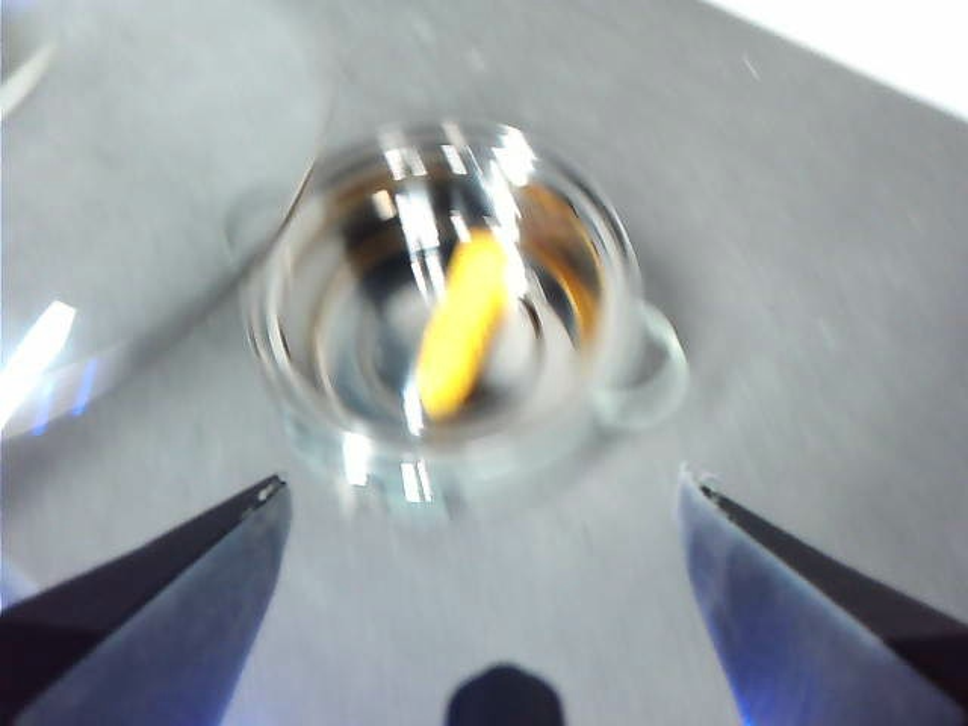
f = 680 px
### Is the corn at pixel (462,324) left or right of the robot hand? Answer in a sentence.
To reach the corn at pixel (462,324), the hand has to go left.

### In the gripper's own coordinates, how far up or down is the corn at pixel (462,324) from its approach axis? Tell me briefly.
Move the gripper 69 millimetres down.

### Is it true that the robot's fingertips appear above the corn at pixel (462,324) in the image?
No.

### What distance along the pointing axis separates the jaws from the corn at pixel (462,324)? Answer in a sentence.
The remaining forward travel before the fingers are even with the corn at pixel (462,324) is 325 millimetres.

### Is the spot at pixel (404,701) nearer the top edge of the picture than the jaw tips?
No.

